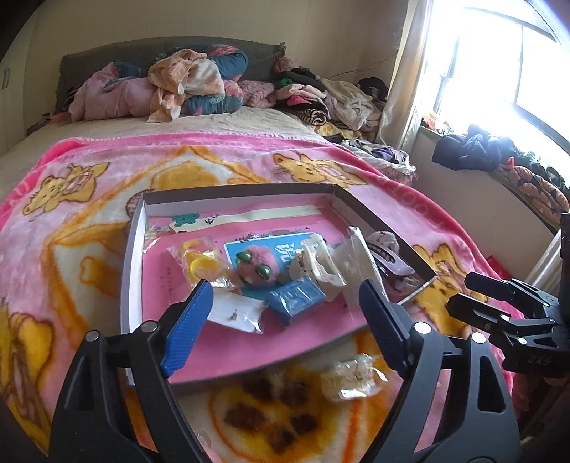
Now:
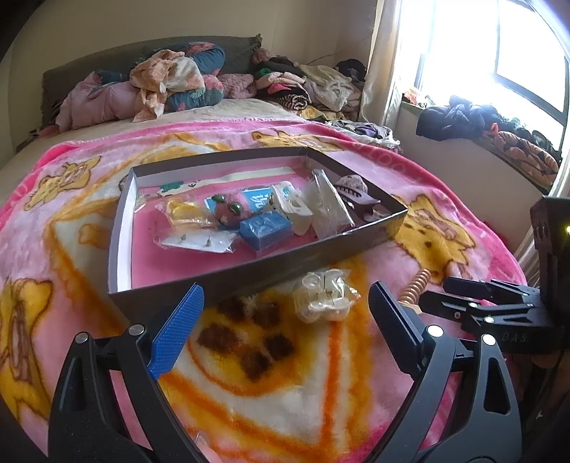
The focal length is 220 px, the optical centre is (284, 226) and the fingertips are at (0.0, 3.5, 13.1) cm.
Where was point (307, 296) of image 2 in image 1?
[336, 382]
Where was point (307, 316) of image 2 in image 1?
[335, 398]
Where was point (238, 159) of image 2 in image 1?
[261, 194]
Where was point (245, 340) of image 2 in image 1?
[272, 419]
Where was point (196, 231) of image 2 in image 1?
[218, 297]
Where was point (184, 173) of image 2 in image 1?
[200, 205]
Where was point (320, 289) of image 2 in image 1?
[351, 376]
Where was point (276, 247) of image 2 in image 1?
[305, 319]
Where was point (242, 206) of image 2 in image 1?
[270, 268]
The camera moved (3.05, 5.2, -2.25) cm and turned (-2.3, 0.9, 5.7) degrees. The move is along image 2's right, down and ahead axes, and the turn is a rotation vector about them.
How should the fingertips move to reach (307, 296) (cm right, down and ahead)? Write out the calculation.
Match in image 1: (336, 382)
Lens distortion: too large to triangulate
Estimated depth ≈ 15.0 cm
Right of the camera = (x - centre x) * depth / focal length = (307 - 284) * 15.0 / 220 = 1.6 cm
Down from the camera = (y - centre y) * depth / focal length = (296 - 226) * 15.0 / 220 = 4.8 cm
Offset = (right, down, depth) - fingertips = (1.6, 4.8, 15.0) - (0.0, 3.5, 13.1) = (1.6, 1.3, 1.9) cm
Between the fingers? no
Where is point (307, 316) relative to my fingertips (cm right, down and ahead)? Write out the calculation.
Match in image 1: (335, 398)
Lens distortion: too large to triangulate
Estimated depth ≈ 15.0 cm
Right of the camera ≈ 1.7 cm
Down from the camera ≈ 6.5 cm
Offset = (right, down, depth) - fingertips = (1.7, 6.5, 15.0) - (0.0, 3.5, 13.1) = (1.7, 3.0, 1.9) cm
Between the fingers? no
